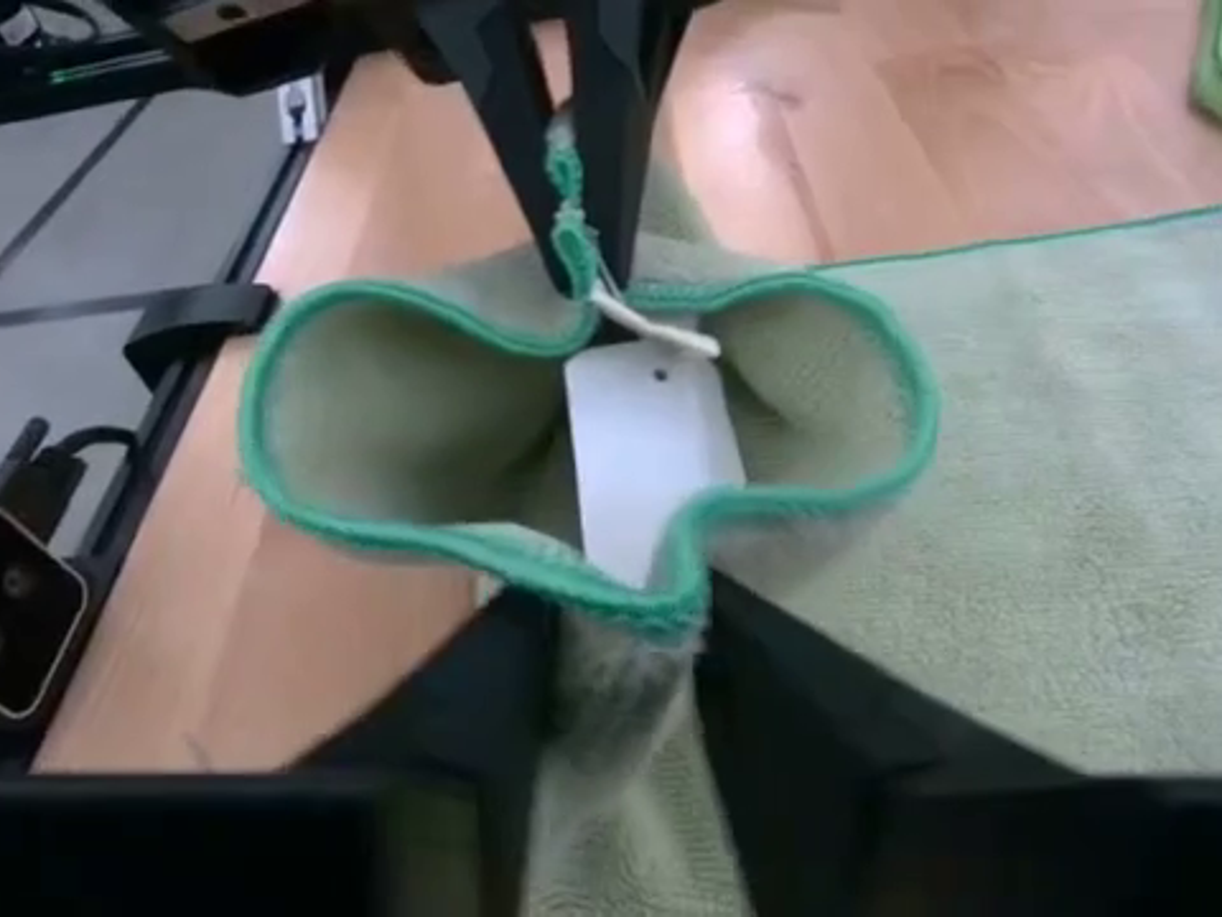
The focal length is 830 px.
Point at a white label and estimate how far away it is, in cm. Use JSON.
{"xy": [650, 429], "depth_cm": 13.6}
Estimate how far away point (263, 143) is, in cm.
45.0
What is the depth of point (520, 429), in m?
0.17
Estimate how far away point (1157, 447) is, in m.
0.21
